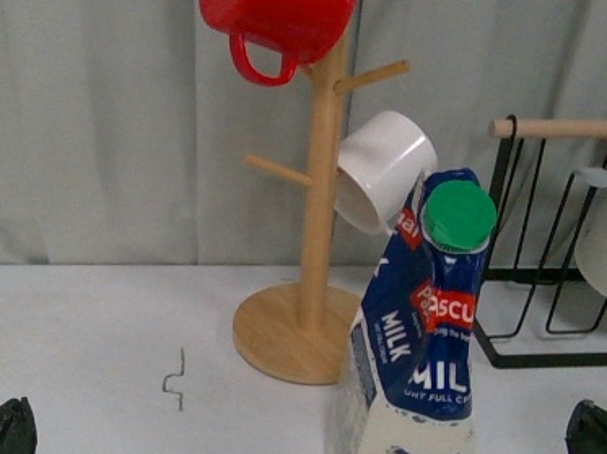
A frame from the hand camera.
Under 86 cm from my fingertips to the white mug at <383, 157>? Yes
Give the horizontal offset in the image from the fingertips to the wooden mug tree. Right: 4.0 cm
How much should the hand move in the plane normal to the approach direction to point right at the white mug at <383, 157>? Right: 10.0 cm, down: 9.1 cm
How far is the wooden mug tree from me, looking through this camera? 52.5 cm
